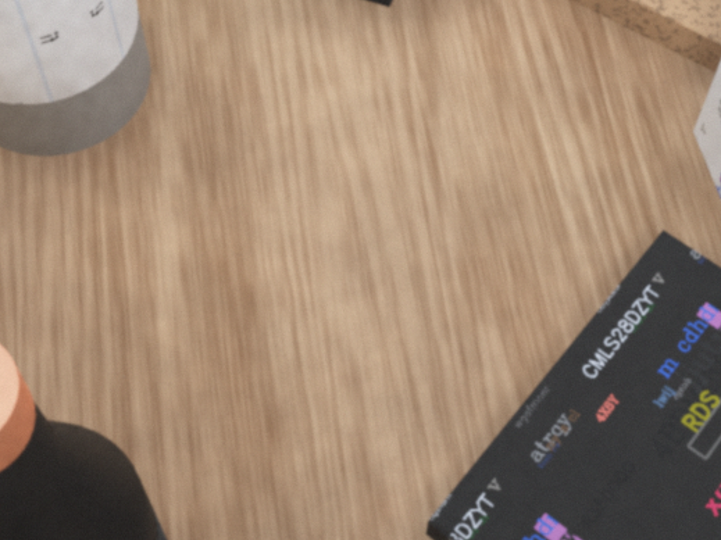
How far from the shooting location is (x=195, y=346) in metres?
0.555

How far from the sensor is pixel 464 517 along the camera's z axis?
503 mm

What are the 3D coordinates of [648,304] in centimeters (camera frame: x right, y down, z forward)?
(11.8, 1.4, 54.5)

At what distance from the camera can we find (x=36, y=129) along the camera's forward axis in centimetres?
58.1

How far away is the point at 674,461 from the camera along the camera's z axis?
0.513 metres

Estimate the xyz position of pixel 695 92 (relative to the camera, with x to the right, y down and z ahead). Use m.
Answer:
(0.156, -0.083, 0.616)

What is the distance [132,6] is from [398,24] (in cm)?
13.2

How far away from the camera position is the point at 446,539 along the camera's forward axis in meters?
0.503

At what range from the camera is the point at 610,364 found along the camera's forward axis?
1.748ft

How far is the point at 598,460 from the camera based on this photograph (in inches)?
20.23

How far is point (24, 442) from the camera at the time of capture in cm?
30.6
